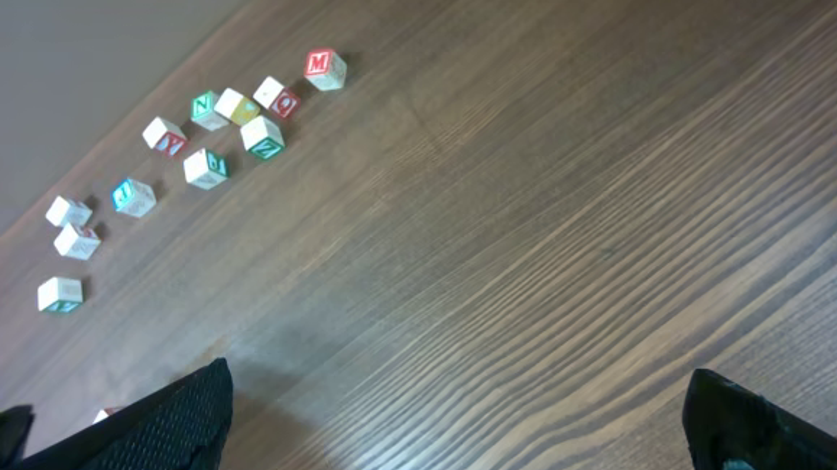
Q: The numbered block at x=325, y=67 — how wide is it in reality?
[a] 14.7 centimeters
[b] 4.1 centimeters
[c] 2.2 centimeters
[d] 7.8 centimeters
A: b
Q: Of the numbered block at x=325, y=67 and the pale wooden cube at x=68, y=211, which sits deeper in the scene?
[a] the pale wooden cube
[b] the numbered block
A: a
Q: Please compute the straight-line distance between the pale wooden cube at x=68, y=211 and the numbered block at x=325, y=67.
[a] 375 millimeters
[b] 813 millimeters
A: a
